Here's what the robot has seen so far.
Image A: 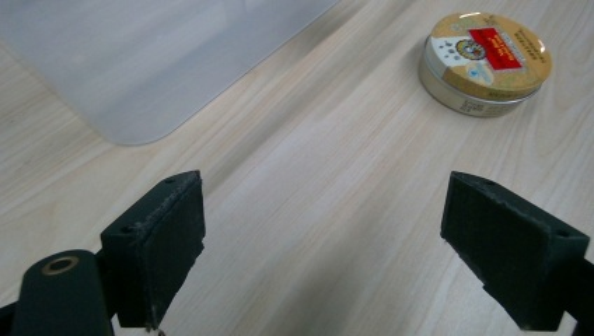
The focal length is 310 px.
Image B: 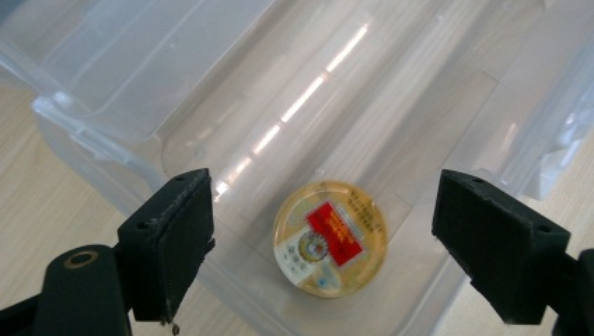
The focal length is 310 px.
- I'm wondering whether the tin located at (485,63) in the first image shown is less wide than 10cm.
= Yes
